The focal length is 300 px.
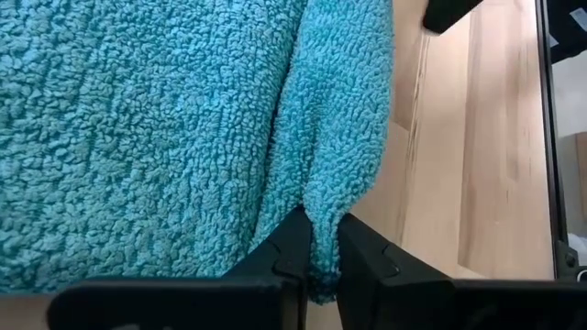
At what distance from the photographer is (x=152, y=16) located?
102 millimetres

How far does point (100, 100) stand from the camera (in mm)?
92

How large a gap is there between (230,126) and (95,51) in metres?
0.05

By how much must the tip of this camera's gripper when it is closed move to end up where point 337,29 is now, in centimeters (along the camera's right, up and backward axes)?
(0.5, 7.1, -0.2)

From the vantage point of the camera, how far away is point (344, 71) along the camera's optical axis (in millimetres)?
106

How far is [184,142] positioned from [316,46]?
0.06 metres

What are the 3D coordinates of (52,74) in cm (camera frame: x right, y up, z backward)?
(-7.1, 2.7, -8.6)

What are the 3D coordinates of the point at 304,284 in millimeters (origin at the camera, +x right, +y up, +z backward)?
(2, -26, -65)

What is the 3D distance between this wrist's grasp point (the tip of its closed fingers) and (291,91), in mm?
49

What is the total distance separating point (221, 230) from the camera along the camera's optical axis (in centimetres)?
9.9

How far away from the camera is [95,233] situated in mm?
86

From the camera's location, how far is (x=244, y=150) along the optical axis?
0.10 metres

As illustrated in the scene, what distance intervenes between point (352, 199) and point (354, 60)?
50 millimetres

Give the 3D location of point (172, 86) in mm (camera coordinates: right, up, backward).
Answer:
(-43, 28, -102)

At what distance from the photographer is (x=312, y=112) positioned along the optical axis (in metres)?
0.11

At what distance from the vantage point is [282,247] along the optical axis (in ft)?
0.23

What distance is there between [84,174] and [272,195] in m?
0.06

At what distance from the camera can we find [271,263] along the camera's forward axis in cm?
6.3

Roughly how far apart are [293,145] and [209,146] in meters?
0.03

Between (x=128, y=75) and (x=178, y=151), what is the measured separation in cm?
2.9
